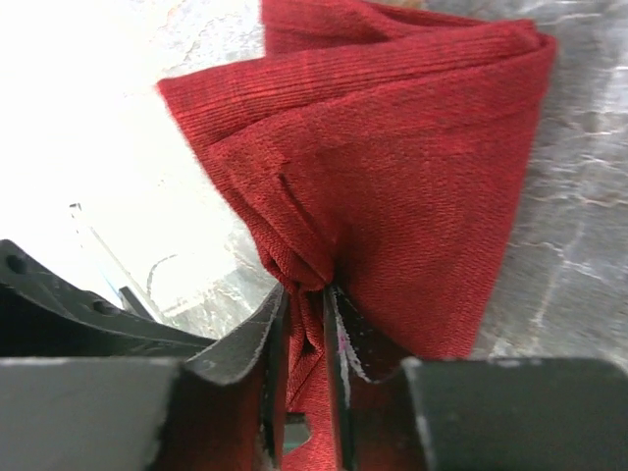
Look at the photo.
Prompt: distance camera the napkin at column 412, row 177
(in centimeters)
Response: About 10.1 centimetres

Prompt: Sideways, where's the napkin at column 412, row 177 compared to the fingertips (centimeters)?
Response: 2.8 centimetres to the right

